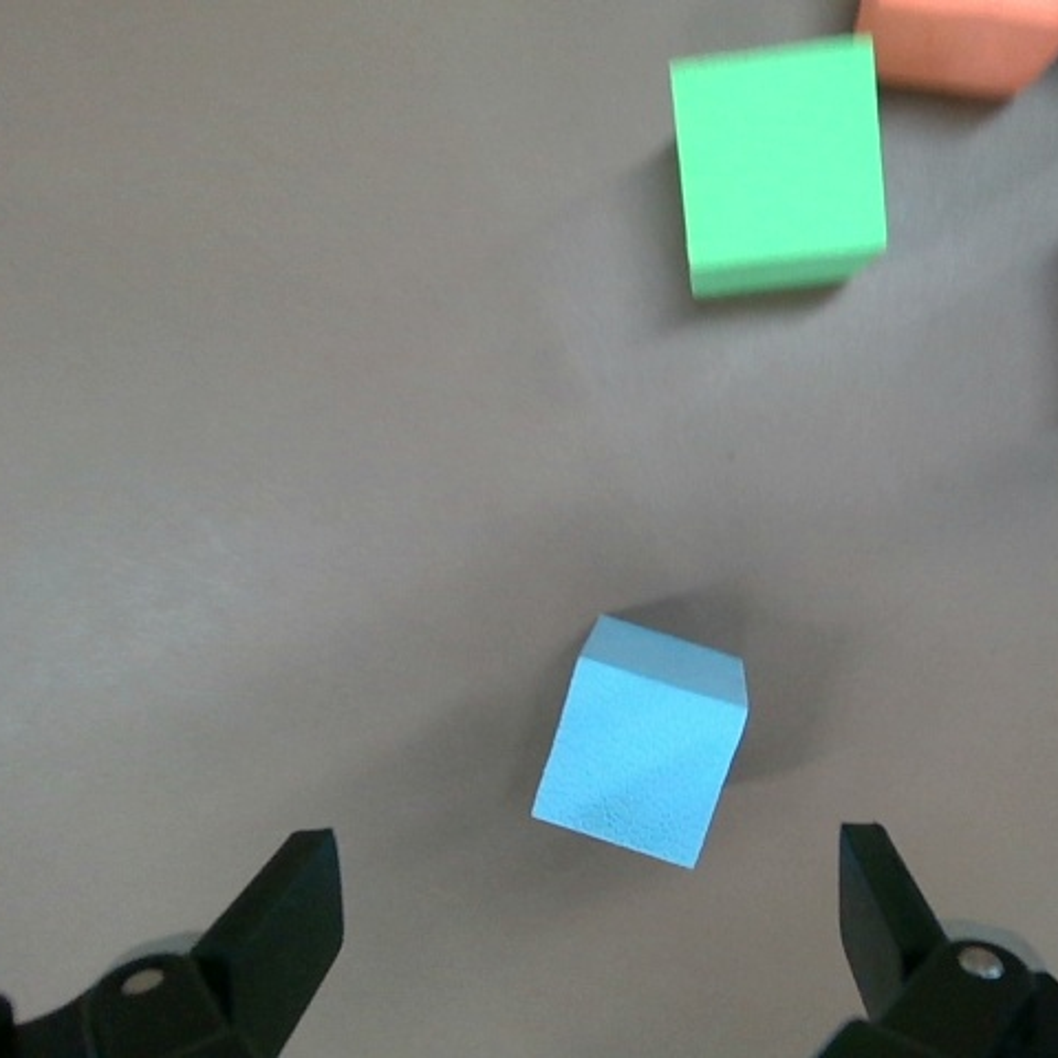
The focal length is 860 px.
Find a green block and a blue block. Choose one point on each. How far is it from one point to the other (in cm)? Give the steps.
Green block: pixel (776, 122), depth ≈ 25.6 cm
Blue block: pixel (657, 704), depth ≈ 27.5 cm
Offset in the image plane ≈ 18.3 cm
Depth offset = 27.5 - 25.6 = 1.9 cm
Total distance = √(offset in the image plane² + depth offset²) = √(18.3² + 1.9²) = 18.4 cm
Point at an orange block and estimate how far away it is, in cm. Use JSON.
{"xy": [986, 49], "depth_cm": 27.2}
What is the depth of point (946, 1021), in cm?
9.4
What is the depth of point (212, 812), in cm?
35.8
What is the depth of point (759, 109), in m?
0.256
